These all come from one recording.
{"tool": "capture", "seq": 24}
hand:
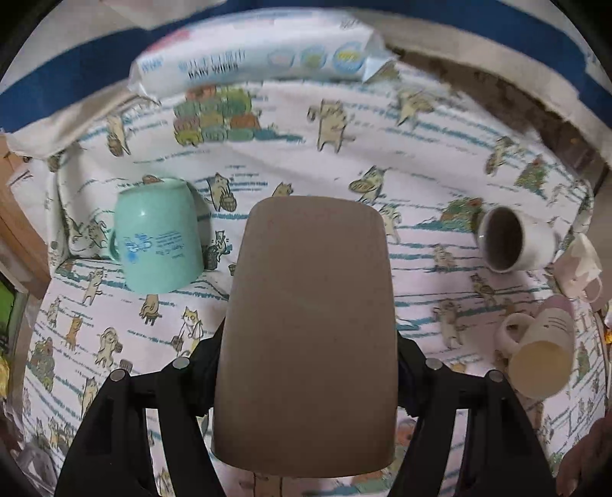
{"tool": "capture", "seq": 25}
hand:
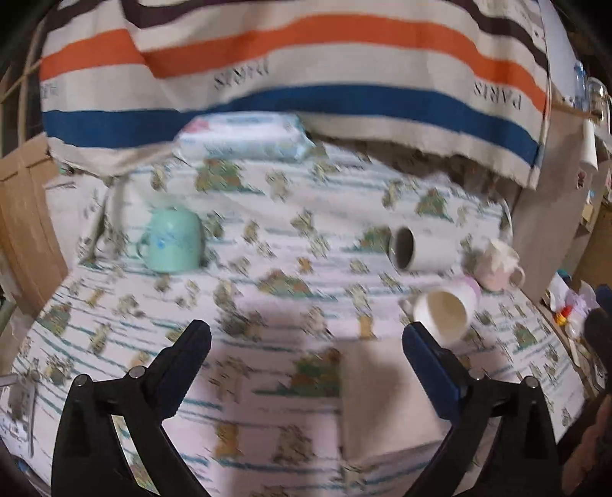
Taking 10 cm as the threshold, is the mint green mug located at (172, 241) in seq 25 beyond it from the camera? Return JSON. {"result": true}
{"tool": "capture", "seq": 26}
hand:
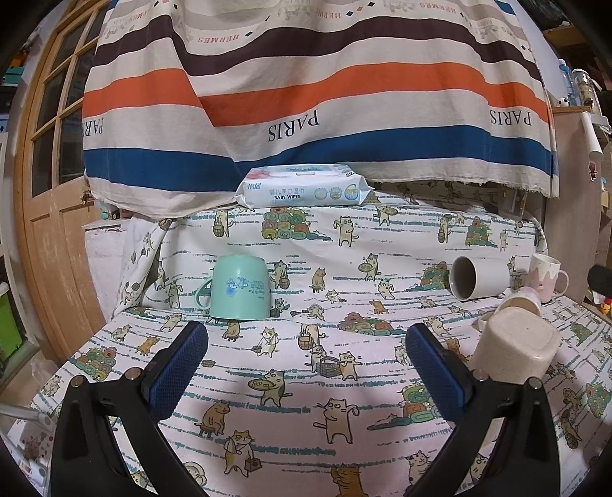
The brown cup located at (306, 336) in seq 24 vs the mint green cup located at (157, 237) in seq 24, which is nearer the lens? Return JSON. {"result": "brown cup"}
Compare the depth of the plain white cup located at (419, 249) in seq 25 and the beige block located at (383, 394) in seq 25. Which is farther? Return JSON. {"result": "plain white cup"}
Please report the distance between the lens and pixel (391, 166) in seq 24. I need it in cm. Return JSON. {"result_cm": 21.1}
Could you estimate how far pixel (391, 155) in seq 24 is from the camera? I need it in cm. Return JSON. {"result_cm": 19.9}
